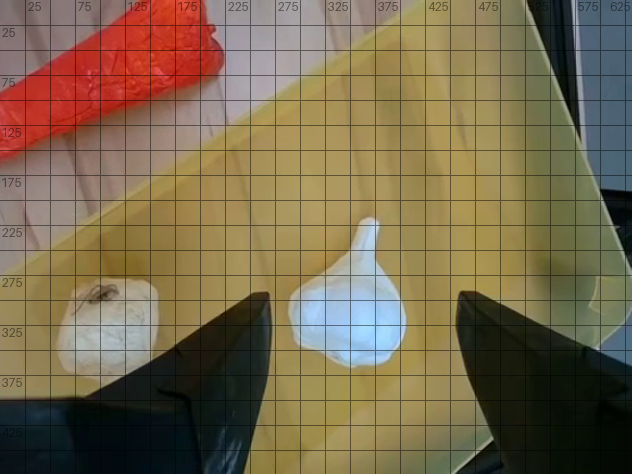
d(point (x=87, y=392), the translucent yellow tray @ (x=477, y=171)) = 23.9 centimeters.
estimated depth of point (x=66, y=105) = 16.4 centimeters.
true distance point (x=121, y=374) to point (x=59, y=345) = 2.6 centimeters.
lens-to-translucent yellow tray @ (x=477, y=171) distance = 25.3 centimeters.
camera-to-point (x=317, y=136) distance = 22.2 centimeters.
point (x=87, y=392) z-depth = 20.9 centimeters.
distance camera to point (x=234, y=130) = 21.0 centimeters.
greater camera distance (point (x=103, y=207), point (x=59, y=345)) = Point (x=103, y=207).
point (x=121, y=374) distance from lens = 17.6 centimeters.
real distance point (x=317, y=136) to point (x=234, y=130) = 4.2 centimeters.
